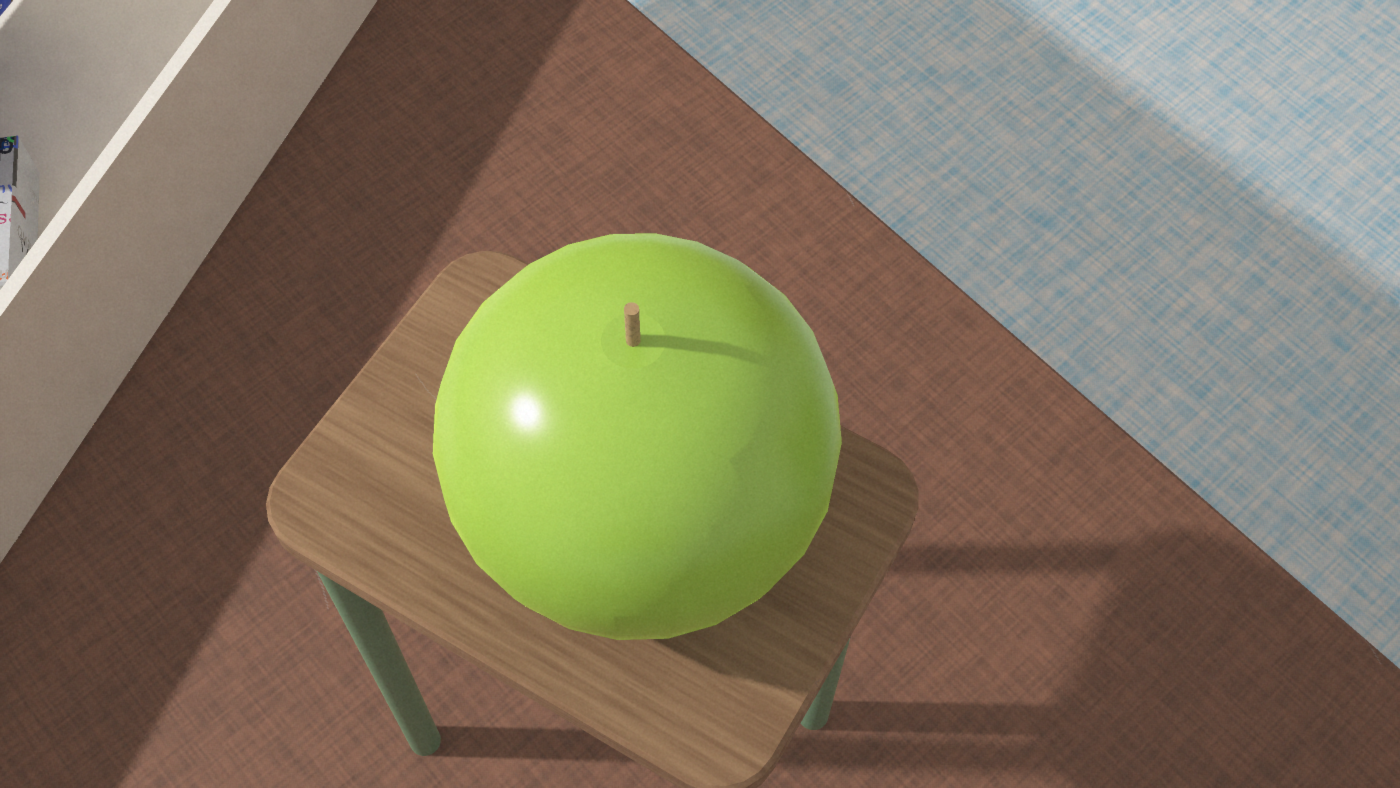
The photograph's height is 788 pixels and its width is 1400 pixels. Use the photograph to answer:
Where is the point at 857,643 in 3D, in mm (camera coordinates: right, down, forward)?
(49, 78, 488)

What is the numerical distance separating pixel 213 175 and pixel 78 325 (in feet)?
0.251

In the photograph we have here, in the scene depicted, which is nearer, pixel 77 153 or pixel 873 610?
pixel 873 610

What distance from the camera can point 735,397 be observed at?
0.867 ft

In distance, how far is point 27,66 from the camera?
1.935 feet

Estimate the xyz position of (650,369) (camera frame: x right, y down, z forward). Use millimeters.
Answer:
(-8, -4, 262)

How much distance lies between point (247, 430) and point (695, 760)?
27.3 centimetres

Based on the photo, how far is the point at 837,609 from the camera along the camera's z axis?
0.317 metres

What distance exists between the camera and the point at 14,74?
58.8 centimetres

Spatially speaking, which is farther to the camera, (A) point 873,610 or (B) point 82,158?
(B) point 82,158

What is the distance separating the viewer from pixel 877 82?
164.2 centimetres

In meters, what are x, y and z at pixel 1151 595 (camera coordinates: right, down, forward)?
(0.143, 0.064, 0.497)

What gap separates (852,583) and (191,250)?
0.317m

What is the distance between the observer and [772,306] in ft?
0.919

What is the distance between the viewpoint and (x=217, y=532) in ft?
1.652

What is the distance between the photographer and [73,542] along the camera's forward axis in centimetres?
50.1

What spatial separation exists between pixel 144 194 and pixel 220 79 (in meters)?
0.049

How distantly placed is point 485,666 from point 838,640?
71mm

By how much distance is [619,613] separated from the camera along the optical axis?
0.273 metres

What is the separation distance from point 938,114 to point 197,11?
3.672ft

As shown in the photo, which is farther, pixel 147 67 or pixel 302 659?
pixel 147 67
